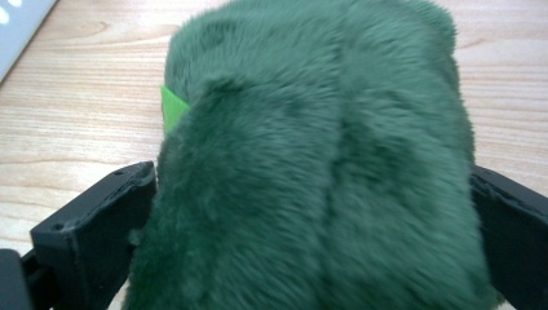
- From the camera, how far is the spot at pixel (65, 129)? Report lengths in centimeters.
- roughly 14 centimeters
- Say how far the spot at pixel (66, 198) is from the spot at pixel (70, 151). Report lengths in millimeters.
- roughly 25 millimeters
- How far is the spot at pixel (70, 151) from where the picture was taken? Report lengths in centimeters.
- roughly 14 centimeters
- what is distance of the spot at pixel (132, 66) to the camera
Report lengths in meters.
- roughly 0.16 meters
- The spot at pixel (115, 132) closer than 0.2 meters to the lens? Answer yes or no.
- yes
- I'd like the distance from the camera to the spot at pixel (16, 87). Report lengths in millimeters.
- roughly 157 millimeters
